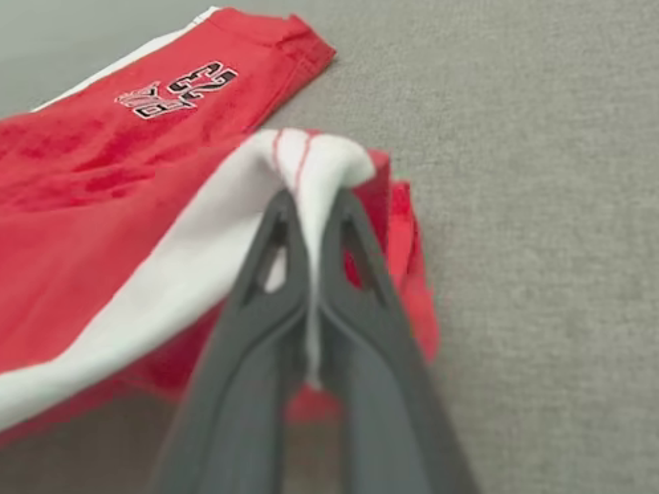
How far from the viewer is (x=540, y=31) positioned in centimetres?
27.2

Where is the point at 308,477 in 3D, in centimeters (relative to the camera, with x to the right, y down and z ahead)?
(-0.5, 5.6, 16.8)

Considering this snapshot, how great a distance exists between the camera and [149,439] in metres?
0.19

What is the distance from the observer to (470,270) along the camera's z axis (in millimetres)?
193

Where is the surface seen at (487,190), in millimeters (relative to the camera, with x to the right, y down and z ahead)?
(52, -19, 212)

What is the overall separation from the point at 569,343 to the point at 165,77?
0.831ft

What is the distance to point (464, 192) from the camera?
0.21 metres

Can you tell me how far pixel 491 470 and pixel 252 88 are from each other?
0.661 ft

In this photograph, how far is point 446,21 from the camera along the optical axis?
304 mm

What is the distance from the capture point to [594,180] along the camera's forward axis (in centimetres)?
20.2

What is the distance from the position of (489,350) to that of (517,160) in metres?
0.07

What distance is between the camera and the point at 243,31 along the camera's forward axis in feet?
1.11

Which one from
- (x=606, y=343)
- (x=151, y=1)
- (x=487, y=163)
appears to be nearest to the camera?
(x=606, y=343)

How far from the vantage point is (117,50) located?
0.43 m

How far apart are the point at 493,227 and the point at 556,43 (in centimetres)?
10.8

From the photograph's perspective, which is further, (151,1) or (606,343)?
(151,1)

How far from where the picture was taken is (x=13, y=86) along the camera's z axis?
1.441ft

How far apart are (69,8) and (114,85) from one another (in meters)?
0.57

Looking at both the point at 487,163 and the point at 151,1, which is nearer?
the point at 487,163

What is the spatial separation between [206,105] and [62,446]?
0.524 feet

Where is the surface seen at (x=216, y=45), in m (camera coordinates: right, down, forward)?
(-0.061, -0.110, 0.343)

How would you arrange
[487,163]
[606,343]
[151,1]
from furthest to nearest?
[151,1], [487,163], [606,343]
